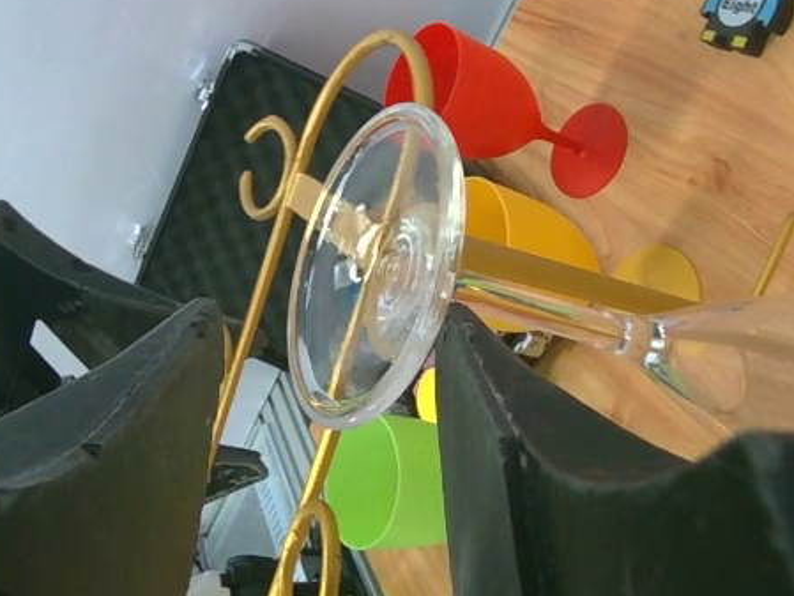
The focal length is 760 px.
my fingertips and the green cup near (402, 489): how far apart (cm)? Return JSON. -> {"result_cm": 31.6}
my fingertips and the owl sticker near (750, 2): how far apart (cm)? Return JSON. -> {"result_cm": 44.1}
